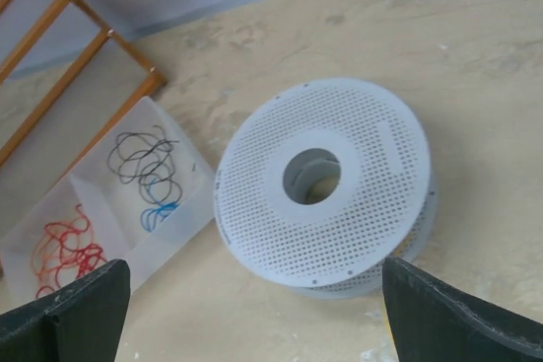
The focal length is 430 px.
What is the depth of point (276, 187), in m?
0.391
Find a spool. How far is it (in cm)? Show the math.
Location: (347, 217)
Endpoints: (215, 211), (431, 170)
Size in the image = sqrt((431 - 215)^2 + (211 - 170)^2) = 220 px
True size: about 19.5 cm
Distance from the camera = focal length * true size / size in the image = 430 * 19.5 / 220 = 38.1 cm
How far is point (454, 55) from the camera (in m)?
0.428
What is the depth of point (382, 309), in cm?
38.2
